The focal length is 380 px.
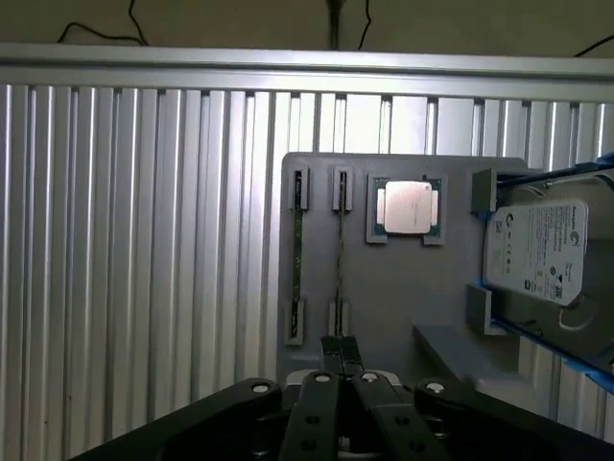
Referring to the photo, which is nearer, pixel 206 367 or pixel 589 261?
pixel 589 261

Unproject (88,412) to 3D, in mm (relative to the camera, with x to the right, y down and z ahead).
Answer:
(-200, 163, 343)

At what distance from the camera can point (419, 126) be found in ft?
1.062

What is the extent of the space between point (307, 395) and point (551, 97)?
1.129 ft

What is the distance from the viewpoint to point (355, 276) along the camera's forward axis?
0.321 metres

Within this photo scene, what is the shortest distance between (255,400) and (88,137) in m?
0.332

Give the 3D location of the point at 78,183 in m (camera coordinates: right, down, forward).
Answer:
(-0.207, -0.046, 0.341)

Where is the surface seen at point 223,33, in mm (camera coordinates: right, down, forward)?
(-258, -624, 1161)

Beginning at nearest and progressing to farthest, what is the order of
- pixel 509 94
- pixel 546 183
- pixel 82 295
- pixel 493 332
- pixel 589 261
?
pixel 589 261 < pixel 546 183 < pixel 493 332 < pixel 509 94 < pixel 82 295

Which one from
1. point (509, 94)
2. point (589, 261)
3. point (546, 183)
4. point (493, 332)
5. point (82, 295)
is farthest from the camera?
point (82, 295)

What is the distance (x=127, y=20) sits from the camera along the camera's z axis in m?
1.188

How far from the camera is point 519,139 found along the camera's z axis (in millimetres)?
321

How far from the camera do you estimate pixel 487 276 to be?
0.985 ft

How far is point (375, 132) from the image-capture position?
326 millimetres

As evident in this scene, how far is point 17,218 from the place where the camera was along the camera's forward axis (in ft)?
1.128

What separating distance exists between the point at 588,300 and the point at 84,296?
0.378 m

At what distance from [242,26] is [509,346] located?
1.178 m

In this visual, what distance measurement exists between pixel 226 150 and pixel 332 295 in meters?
0.157

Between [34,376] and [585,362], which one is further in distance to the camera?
[34,376]

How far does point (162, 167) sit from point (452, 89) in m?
0.263

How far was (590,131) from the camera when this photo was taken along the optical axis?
0.319 m

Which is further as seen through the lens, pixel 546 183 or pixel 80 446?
pixel 80 446

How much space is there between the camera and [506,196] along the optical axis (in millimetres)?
278
